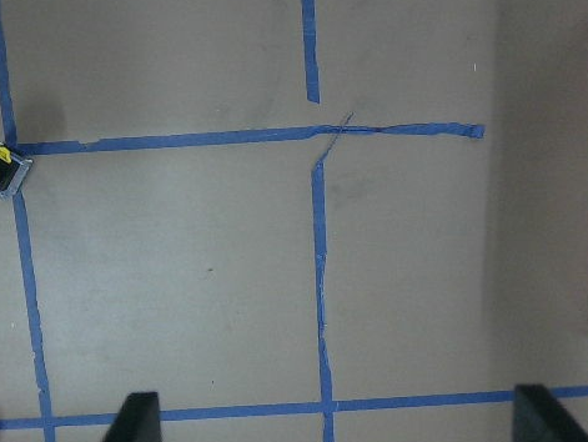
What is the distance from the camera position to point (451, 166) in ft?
1.534

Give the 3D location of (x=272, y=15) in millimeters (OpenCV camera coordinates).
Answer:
(-16, -159, 441)

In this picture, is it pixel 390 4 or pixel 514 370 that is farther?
pixel 514 370

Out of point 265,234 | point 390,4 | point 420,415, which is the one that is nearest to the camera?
point 390,4

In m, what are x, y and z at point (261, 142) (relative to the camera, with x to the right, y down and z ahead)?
(-0.026, -0.063, 0.461)

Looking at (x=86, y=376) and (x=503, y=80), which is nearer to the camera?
(x=503, y=80)

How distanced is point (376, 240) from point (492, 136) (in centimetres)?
12.5

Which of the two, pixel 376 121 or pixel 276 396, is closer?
pixel 376 121

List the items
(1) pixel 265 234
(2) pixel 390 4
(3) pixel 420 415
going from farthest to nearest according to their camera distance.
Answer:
1. (3) pixel 420 415
2. (1) pixel 265 234
3. (2) pixel 390 4

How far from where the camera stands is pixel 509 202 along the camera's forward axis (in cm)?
47.4

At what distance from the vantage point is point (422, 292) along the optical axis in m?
0.489

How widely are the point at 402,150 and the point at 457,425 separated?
0.246 m

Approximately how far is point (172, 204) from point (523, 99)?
29.3 cm

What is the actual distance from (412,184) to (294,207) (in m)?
0.098

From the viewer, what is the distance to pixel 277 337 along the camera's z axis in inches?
19.51

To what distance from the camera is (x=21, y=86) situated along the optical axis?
0.449 meters

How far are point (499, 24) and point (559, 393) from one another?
317 millimetres

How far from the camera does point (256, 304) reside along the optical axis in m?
0.489

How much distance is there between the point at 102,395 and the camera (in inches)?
19.85

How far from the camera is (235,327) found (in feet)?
1.618

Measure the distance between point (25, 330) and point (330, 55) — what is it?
340mm

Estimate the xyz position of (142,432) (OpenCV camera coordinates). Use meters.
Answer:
(-0.034, 0.047, 0.131)

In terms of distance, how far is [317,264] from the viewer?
1.584 feet
